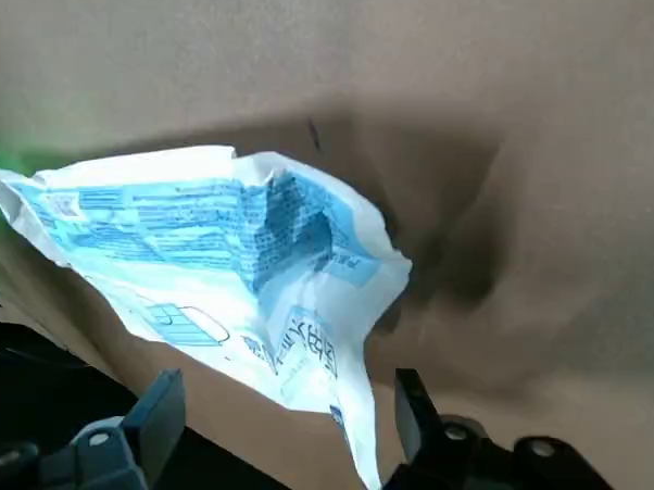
**Test item: indicate whether the glossy packet located at (215, 262) is located left or right of the gripper. Format: JSON**
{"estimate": "left"}

